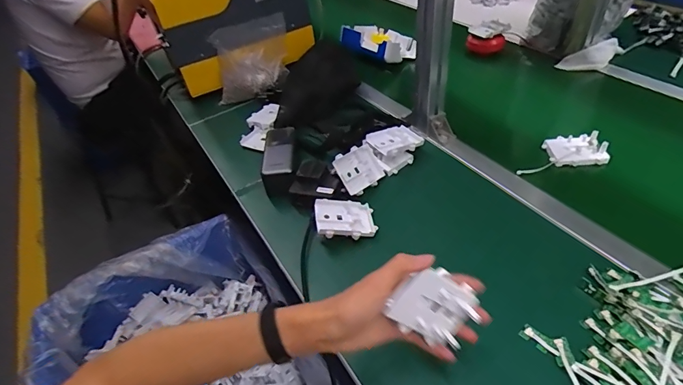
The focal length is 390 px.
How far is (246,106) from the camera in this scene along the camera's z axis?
86.7 cm

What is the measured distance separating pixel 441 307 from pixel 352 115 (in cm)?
51.3

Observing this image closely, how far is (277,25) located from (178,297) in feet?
1.986

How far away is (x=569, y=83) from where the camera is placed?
2.856ft

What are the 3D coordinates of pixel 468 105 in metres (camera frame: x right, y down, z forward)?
(0.347, -0.237, 1.068)

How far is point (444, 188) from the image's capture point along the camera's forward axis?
0.633m

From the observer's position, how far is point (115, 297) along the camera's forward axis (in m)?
0.768

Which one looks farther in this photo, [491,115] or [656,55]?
[491,115]

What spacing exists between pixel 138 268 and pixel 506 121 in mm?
970

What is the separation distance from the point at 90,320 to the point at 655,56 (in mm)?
1277

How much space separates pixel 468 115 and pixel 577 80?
28.2cm

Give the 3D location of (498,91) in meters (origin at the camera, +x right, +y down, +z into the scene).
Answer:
(0.418, -0.267, 1.040)

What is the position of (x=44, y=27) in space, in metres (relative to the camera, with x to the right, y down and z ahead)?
(-0.882, -0.491, 1.164)

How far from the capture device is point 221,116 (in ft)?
2.801

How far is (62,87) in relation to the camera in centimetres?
124.9

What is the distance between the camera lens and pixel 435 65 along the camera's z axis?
633 millimetres

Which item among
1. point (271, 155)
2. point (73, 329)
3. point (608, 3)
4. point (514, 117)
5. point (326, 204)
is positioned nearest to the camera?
point (326, 204)

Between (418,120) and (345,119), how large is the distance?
15.4cm

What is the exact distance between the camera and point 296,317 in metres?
0.365

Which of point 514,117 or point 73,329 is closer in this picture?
point 73,329

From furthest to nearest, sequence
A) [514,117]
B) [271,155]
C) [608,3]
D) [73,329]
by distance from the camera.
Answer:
[514,117]
[608,3]
[73,329]
[271,155]

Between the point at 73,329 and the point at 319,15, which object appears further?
the point at 319,15

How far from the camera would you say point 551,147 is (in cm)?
65.1
